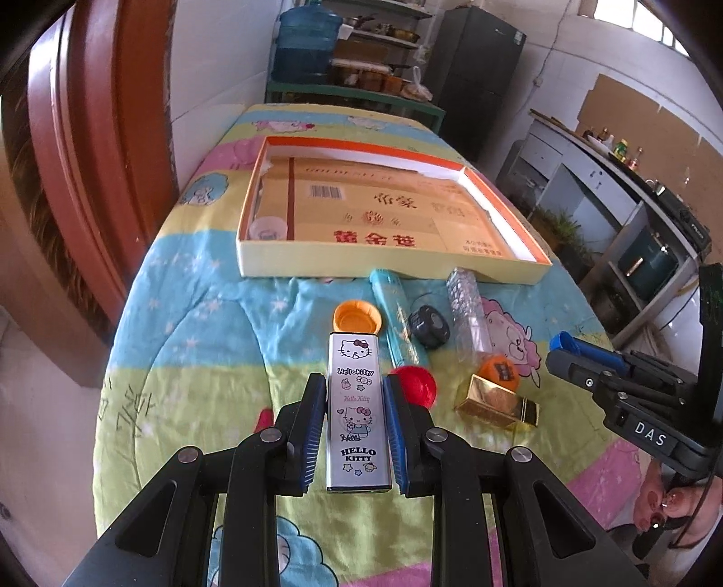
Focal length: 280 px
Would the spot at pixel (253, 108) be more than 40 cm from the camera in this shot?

Yes

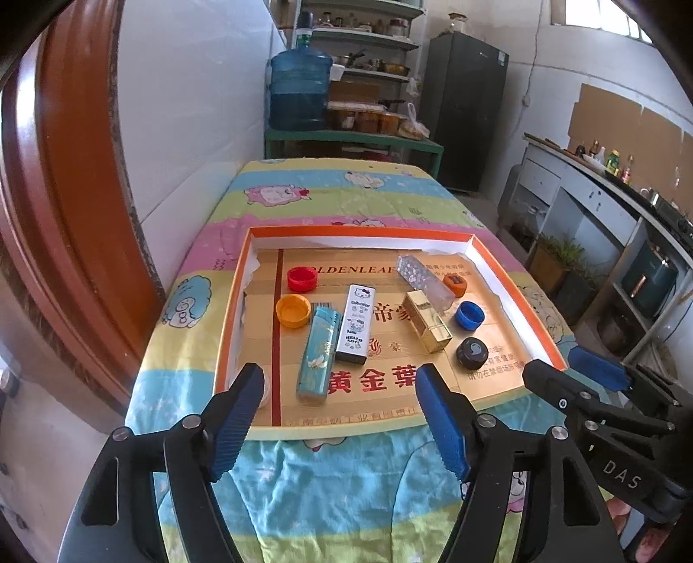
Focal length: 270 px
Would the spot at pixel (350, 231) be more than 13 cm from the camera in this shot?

Yes

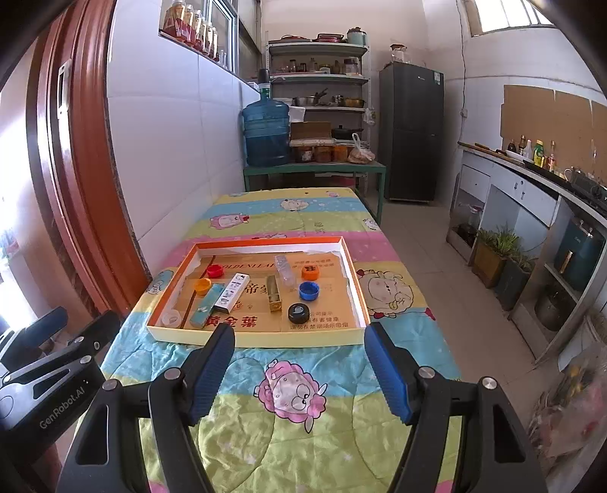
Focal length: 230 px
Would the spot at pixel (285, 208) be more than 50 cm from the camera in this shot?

Yes

